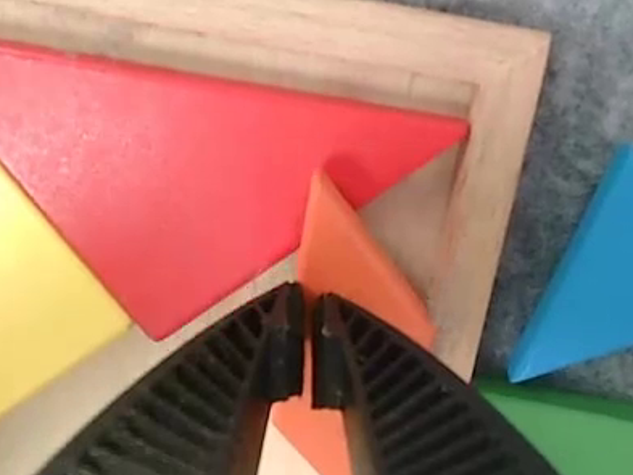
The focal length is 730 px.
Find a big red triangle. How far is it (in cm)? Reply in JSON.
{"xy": [173, 176], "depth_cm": 12.8}
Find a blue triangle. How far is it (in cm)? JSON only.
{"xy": [616, 297], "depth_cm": 13.3}
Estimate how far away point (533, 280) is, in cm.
14.1
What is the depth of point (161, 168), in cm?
12.8
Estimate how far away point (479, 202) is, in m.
0.13
